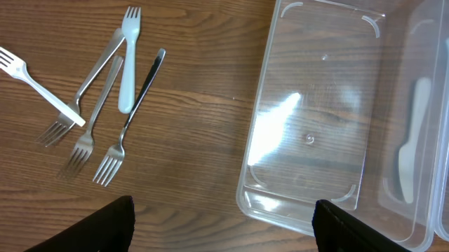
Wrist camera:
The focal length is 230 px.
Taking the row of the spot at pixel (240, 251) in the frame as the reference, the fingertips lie above it.
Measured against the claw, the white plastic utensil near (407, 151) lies right.
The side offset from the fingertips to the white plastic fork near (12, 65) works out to 29.6 cm to the left.
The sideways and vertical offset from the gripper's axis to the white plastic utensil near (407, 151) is 25.4 cm to the right and 9.7 cm down.
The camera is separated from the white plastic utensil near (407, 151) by 31.3 cm.
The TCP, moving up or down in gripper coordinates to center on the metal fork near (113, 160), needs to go 10.4 cm down.
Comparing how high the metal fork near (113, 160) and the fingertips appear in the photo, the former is higher.
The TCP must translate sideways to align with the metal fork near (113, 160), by 15.1 cm to the left.
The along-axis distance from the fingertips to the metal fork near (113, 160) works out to 18.4 cm.
